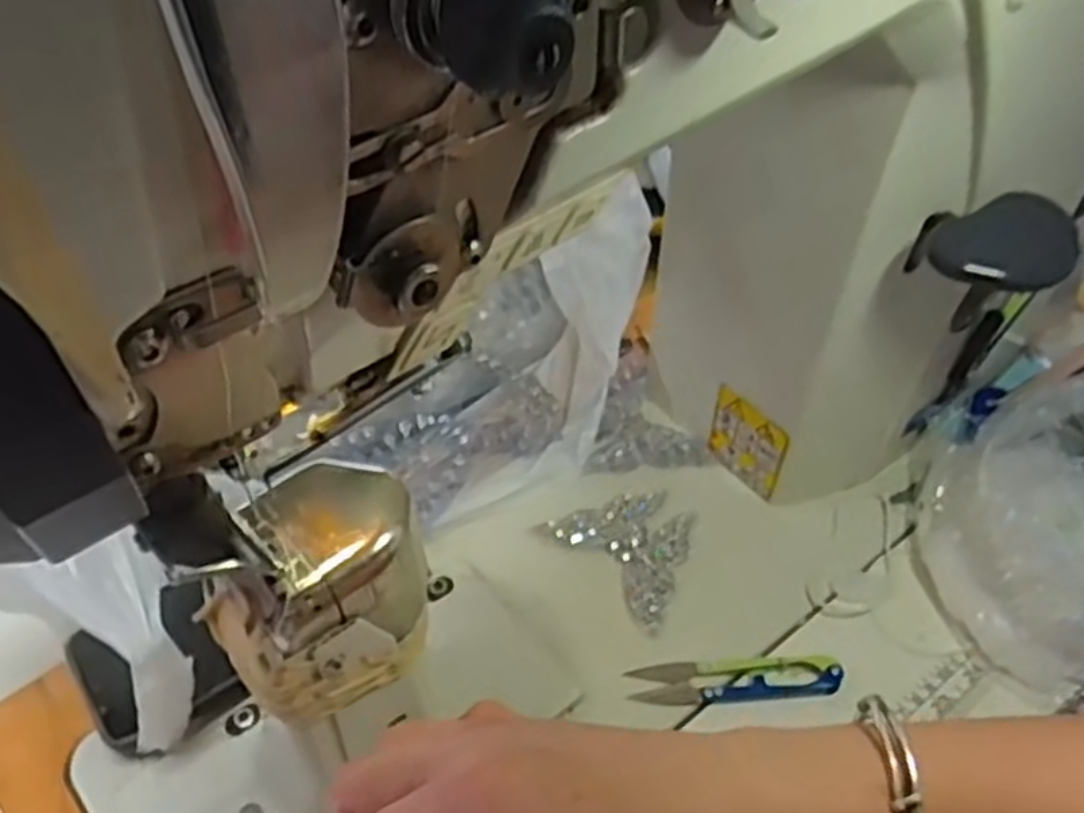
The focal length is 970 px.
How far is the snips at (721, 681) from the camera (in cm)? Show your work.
Edge pixels: (630, 695), (843, 681)
True span ≈ 10.5 cm
Apparent span = sqrt((843 - 630)^2 + (695 - 681)^2) = 213 px
Depth = focal length * true span / apparent span = 970 * 10.5 / 213 = 47.8 cm
